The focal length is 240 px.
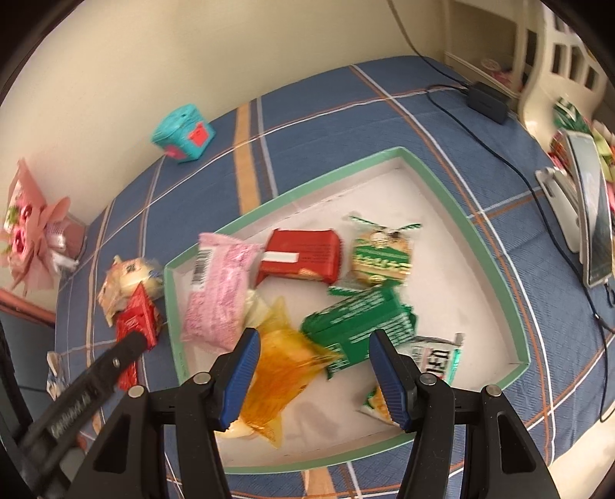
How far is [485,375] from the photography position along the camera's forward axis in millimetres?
141

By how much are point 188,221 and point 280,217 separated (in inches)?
5.66

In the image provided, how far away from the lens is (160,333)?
0.801 ft

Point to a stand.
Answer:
(561,208)

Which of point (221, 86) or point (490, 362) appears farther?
point (221, 86)

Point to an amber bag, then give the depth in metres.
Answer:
[280,376], 0.145 metres

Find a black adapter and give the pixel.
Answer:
[488, 102]

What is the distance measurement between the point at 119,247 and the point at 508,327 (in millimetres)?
566

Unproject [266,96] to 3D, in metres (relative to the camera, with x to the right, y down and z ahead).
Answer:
(-0.086, -0.332, 0.356)

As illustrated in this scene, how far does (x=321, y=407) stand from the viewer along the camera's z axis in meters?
0.17

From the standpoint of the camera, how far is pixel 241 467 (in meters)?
0.15

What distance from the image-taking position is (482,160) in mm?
199

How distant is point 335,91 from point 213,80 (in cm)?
24.9

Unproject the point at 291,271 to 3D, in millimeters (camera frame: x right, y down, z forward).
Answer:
(-16, 1, 190)

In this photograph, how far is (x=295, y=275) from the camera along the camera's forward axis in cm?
19.2

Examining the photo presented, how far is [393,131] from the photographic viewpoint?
0.792ft

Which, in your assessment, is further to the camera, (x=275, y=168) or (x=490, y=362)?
(x=275, y=168)

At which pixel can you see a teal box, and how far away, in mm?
[182, 134], 290 mm

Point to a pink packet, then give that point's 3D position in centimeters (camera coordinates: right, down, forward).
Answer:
[218,295], at (-7.1, 2.0, 17.2)

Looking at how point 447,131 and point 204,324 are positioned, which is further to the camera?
point 447,131

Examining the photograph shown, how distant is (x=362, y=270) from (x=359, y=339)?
0.175 feet

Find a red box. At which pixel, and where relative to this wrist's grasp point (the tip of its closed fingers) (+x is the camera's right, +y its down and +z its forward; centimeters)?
(303, 257), offset (-0.8, -4.7, 6.1)

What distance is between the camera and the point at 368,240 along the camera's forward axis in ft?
0.60
